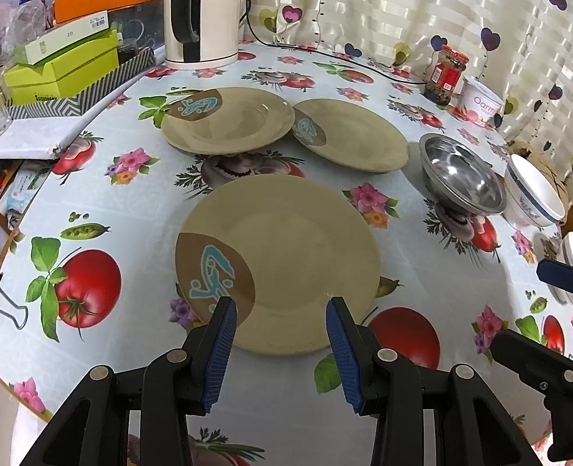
shallower of the surface at x=339, y=223 and the surface at x=249, y=25:
surface at x=339, y=223
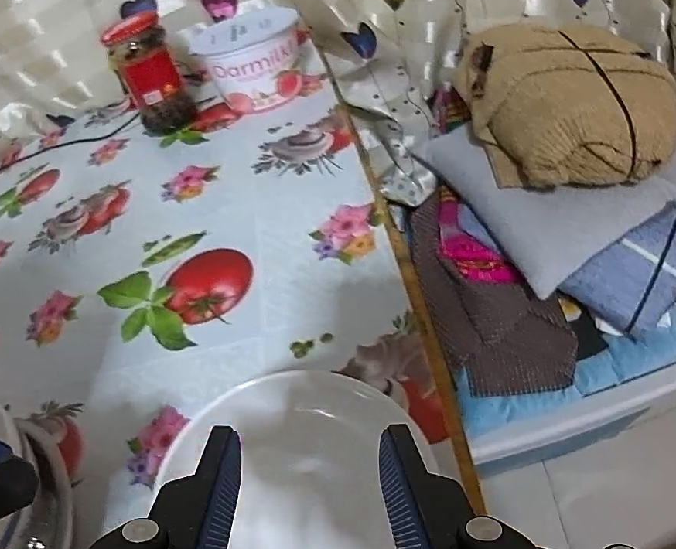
shallower of the surface at x=257, y=303 and the surface at x=134, y=415:
surface at x=134, y=415
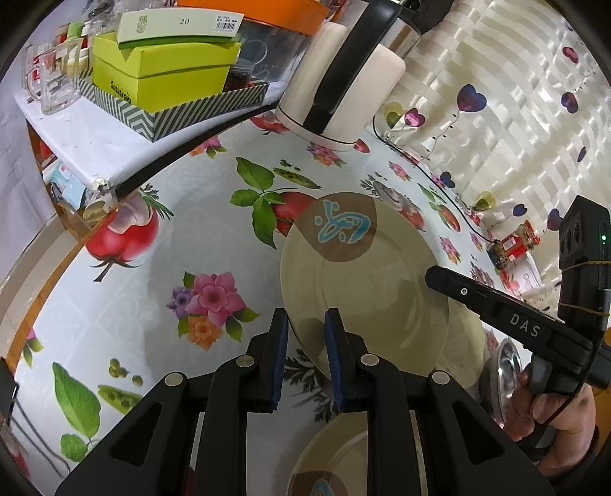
shallower of the surface at x=254, y=298 and the surface at x=345, y=354:
surface at x=345, y=354
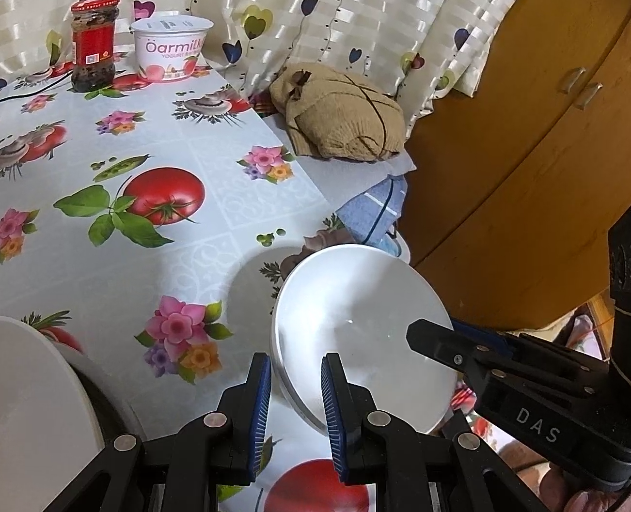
shallower of the surface at x=117, y=390 and the surface at x=344, y=104:
surface at x=117, y=390
